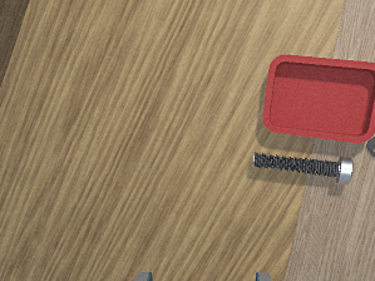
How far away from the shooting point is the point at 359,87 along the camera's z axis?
0.365 metres

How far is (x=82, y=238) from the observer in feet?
1.616

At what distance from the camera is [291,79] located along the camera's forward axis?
0.386m

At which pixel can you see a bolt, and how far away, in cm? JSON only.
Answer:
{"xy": [311, 166], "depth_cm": 36.7}

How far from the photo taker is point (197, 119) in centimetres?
42.8

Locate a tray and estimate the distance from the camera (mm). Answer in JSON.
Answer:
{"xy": [324, 98], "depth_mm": 377}

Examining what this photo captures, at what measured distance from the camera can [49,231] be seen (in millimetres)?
507

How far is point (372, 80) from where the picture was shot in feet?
1.183

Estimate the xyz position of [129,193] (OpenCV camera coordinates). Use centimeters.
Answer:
(-7.5, 7.2, 46.4)

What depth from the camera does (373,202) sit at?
0.372 metres

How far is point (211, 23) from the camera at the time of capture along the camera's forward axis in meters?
0.412
